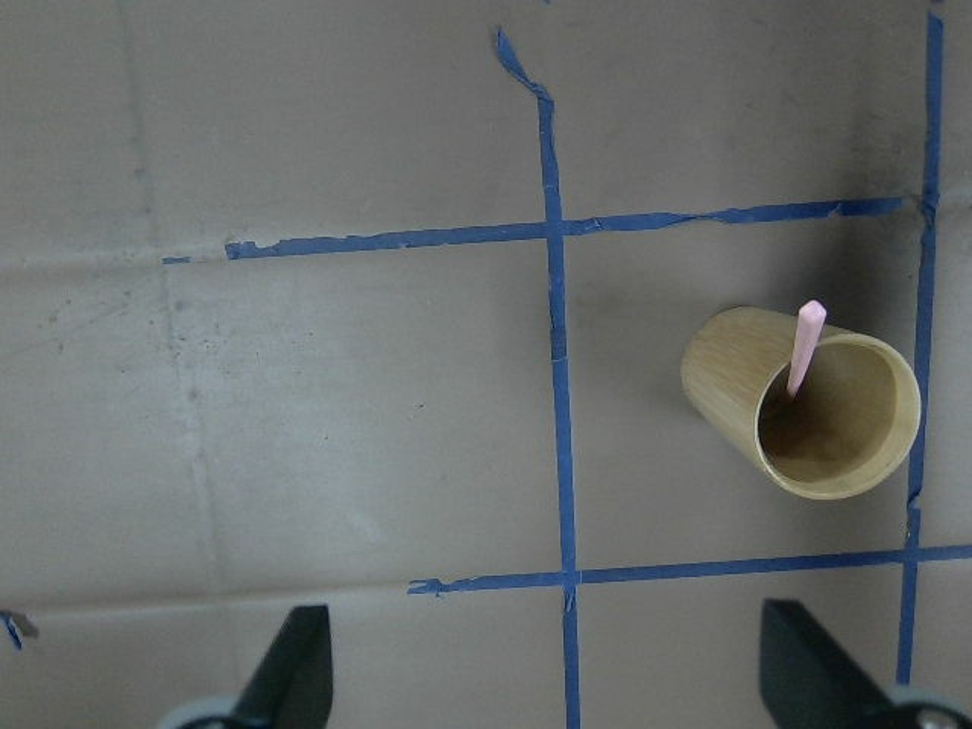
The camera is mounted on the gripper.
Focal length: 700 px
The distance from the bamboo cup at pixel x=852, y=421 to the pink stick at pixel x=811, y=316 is 166 millimetres.
